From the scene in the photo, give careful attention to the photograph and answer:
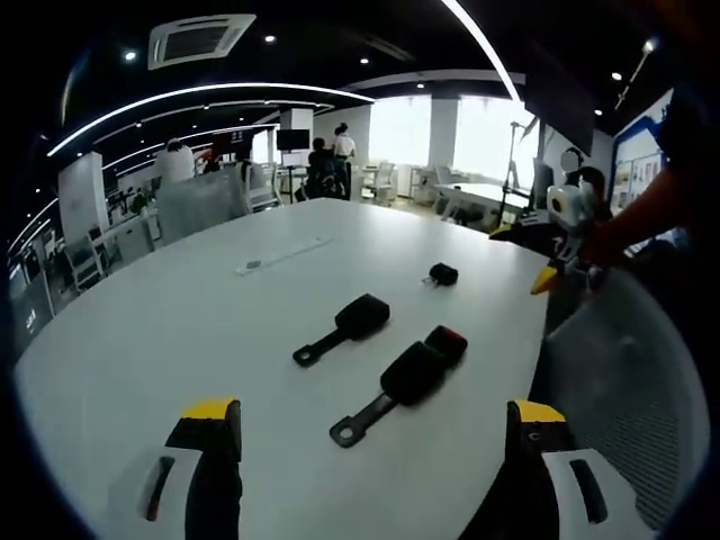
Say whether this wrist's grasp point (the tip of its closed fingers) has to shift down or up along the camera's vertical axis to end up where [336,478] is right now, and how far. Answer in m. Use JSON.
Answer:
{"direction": "down", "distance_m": 0.122}

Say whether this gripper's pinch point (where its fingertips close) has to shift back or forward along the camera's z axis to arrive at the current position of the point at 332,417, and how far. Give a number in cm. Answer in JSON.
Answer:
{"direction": "forward", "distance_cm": 11.4}

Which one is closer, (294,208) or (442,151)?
(294,208)

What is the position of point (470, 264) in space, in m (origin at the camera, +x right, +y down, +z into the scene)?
(0.247, -0.055, 0.553)

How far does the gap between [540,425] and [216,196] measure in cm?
125.5

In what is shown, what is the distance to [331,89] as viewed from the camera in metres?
3.859

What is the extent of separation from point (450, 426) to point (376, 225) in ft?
2.230

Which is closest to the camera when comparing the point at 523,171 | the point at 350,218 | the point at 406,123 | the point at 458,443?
the point at 458,443

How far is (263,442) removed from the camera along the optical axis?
0.193m

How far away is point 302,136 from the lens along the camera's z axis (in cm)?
321.9

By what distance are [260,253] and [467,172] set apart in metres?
4.272

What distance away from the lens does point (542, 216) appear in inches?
12.73

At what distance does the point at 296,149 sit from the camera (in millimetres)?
3265

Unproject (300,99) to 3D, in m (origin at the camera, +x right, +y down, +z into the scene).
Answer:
(-1.681, -4.493, 4.204)

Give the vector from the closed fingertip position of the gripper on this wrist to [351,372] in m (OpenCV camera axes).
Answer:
(-0.028, 0.049, 0.169)

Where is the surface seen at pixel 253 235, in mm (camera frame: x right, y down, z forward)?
(-391, -172, 712)

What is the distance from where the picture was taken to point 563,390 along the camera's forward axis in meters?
0.214

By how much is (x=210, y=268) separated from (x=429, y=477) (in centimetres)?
63.1

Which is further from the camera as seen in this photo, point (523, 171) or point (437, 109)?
point (437, 109)

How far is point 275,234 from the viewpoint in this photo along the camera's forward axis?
0.716 m

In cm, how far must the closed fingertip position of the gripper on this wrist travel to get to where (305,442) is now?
15.0

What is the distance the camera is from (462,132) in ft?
11.434

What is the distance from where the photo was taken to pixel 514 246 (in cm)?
69.4

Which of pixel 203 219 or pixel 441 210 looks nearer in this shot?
pixel 203 219

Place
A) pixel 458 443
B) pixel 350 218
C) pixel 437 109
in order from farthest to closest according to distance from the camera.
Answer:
pixel 437 109
pixel 350 218
pixel 458 443

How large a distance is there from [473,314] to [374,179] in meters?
4.231

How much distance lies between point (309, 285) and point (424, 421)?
32.8 cm
